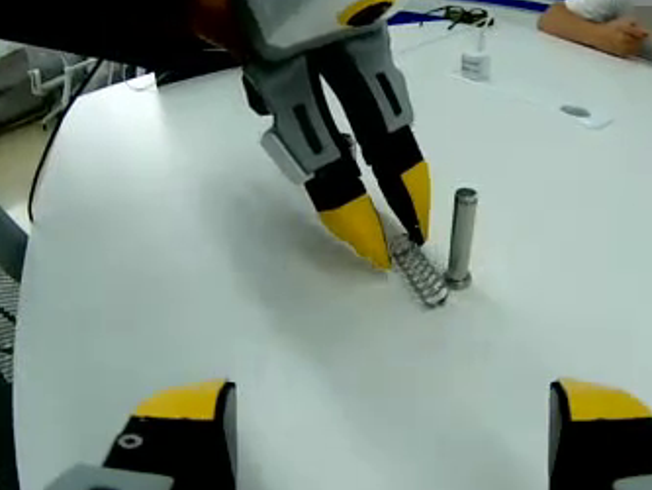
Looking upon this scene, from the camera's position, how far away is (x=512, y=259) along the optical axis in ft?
0.760

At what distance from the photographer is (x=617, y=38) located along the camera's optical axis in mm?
662

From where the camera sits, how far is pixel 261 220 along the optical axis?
11.47 inches

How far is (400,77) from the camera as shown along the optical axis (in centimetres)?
21.4

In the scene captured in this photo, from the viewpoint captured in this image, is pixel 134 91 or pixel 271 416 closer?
pixel 271 416

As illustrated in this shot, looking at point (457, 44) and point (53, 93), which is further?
point (53, 93)

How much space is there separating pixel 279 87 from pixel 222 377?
0.460 feet

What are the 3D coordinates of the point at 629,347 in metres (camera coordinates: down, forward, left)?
(0.058, 0.164, -0.149)

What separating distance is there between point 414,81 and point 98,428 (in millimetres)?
543

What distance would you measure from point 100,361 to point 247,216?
0.148m

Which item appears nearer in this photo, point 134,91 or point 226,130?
point 226,130

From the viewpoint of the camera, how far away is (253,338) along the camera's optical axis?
0.206m

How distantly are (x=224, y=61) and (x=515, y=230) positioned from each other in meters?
0.624

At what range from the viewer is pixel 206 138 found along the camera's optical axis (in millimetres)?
424

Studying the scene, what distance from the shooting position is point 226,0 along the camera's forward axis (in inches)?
7.22

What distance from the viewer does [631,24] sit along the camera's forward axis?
644 mm

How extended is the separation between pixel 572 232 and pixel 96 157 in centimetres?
47.3

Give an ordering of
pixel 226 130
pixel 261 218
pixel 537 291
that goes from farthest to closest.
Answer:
pixel 226 130 → pixel 261 218 → pixel 537 291

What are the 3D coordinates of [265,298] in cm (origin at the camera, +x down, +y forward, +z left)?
(3.0, 22.8, 3.4)

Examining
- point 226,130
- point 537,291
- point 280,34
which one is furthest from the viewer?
point 226,130

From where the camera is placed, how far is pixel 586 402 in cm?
7.9

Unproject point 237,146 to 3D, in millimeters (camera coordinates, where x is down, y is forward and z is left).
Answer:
(-96, 400, 90)

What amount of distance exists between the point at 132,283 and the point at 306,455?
15.9 centimetres
